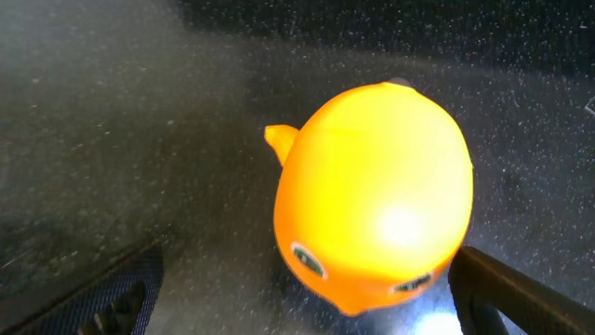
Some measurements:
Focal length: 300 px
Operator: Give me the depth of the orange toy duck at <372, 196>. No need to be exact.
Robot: About 0.07 m from the camera.
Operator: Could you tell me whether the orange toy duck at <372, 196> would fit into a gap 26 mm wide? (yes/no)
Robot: no
